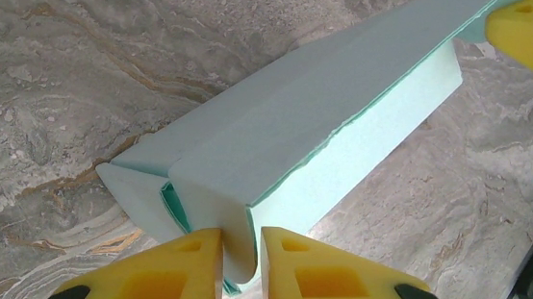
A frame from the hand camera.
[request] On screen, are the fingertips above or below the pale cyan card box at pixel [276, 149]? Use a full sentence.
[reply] The fingertips appear below the pale cyan card box at pixel [276, 149] in the image.
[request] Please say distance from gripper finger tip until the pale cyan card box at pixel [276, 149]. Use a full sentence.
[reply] From the end effector fingertips to the pale cyan card box at pixel [276, 149] it is 2.8 cm.
